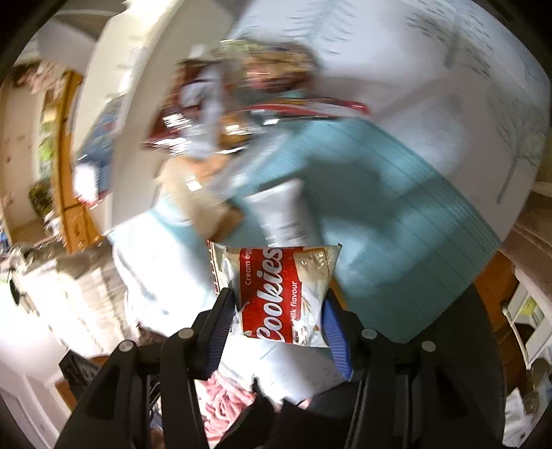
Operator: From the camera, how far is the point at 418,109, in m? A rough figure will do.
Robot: 0.10 m.
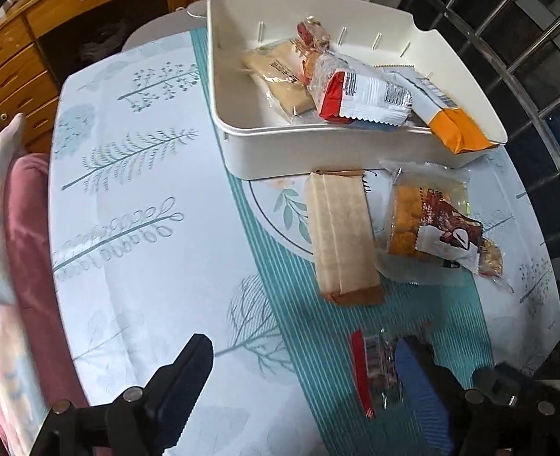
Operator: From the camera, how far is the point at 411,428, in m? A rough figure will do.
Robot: 0.21 m.
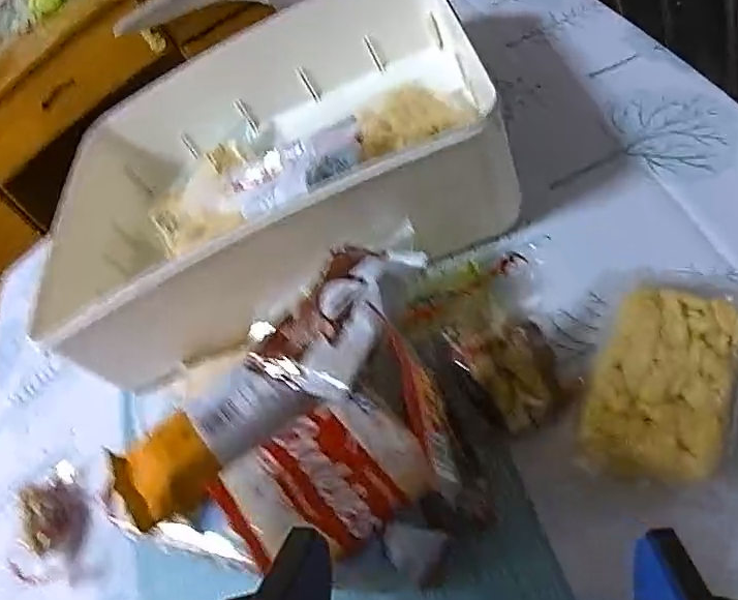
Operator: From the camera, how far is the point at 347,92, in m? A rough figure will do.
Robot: 0.54 m.
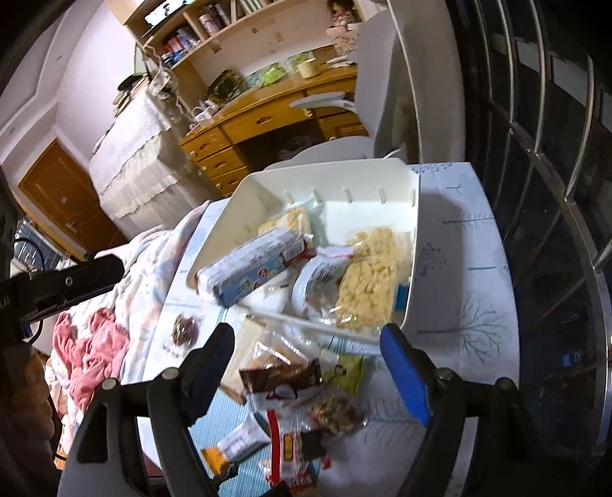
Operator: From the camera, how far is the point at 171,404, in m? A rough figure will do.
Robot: 0.06 m.
